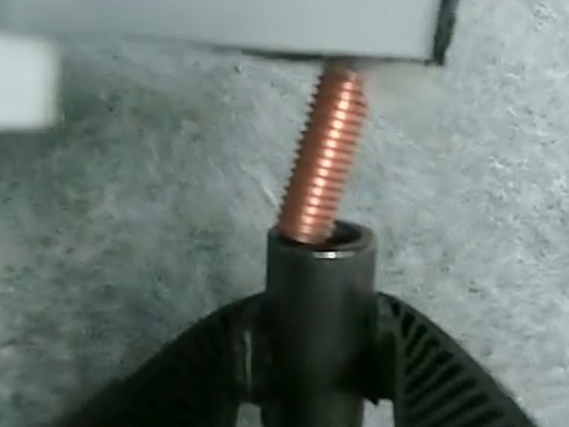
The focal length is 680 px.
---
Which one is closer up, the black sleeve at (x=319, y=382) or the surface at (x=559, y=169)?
The black sleeve at (x=319, y=382)
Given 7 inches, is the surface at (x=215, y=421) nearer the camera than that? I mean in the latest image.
Yes
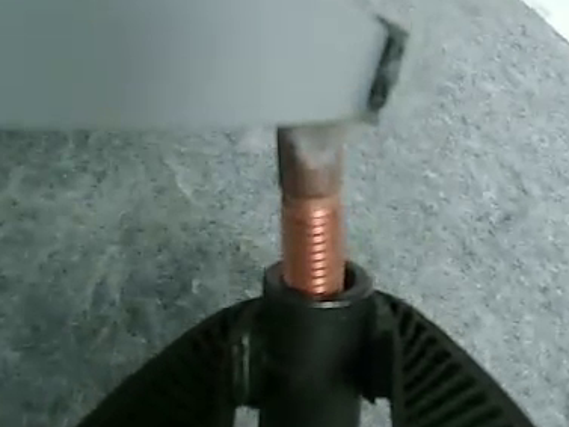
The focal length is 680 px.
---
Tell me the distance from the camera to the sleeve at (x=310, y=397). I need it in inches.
Approx. 4.6 inches
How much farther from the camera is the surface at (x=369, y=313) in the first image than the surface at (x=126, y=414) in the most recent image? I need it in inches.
0.9 inches
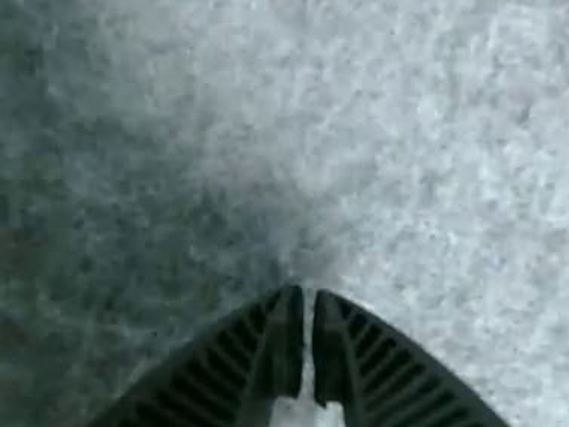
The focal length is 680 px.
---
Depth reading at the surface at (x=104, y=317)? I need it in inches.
Approx. 5.3 inches
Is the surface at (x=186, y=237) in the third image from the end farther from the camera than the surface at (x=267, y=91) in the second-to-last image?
Yes
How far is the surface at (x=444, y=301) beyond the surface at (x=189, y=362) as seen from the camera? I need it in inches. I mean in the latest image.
Approx. 1.1 inches
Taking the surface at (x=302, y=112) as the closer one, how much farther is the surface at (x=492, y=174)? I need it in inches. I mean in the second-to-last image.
Approx. 8.8 inches
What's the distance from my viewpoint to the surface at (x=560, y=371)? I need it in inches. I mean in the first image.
Approx. 9.1 inches
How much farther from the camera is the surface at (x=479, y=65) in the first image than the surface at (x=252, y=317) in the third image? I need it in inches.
8.7 inches
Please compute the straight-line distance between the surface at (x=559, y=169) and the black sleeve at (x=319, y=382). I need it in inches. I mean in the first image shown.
Approx. 9.0 inches
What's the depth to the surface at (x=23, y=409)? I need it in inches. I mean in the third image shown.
Approx. 5.3 inches
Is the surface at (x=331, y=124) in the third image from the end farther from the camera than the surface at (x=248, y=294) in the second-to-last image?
No
